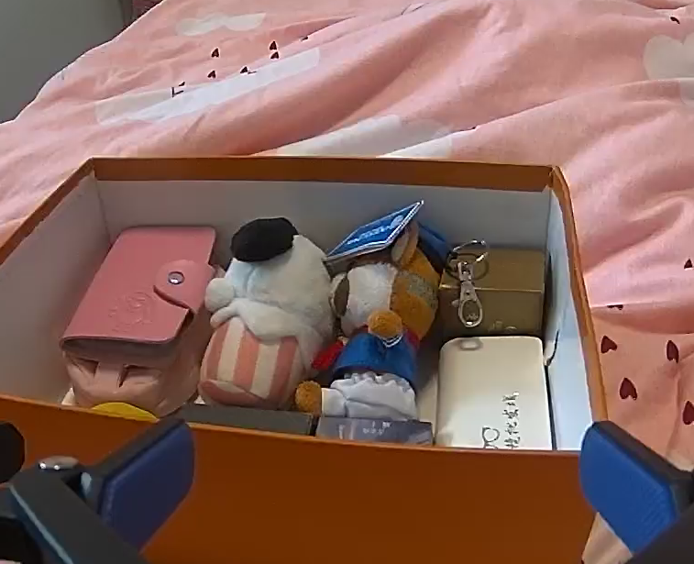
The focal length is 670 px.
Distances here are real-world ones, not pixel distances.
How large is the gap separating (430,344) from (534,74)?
278 mm

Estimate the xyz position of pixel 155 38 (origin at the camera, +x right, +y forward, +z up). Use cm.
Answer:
(-27.8, 91.2, 34.6)

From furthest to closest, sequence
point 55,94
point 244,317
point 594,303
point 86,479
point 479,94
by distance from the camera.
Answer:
point 55,94, point 479,94, point 594,303, point 244,317, point 86,479

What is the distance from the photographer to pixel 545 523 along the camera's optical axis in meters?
0.225

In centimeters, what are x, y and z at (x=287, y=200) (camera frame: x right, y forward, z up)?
(-3.6, 41.5, 5.0)

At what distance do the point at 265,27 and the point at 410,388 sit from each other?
665mm

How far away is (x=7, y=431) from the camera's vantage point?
0.192 m

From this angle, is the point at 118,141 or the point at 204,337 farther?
the point at 118,141

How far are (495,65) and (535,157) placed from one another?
0.110 m

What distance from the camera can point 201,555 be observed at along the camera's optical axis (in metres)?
0.270

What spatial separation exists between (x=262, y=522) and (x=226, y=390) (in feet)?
0.368

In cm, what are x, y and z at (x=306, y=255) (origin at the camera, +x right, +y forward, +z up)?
(-2.2, 37.7, 1.5)

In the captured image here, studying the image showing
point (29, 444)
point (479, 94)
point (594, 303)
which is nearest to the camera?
point (29, 444)

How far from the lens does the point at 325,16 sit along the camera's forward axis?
0.863 metres

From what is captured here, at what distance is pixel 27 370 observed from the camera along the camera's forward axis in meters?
0.364

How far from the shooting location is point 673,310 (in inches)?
15.25

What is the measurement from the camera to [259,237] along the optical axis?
367mm

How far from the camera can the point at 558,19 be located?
56.3cm

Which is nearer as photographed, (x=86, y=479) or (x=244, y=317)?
(x=86, y=479)

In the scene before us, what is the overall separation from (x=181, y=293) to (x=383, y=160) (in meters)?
0.140

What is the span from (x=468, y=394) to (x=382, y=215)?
0.403ft

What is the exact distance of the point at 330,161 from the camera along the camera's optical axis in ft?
1.307

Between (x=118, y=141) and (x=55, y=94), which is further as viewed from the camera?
(x=55, y=94)
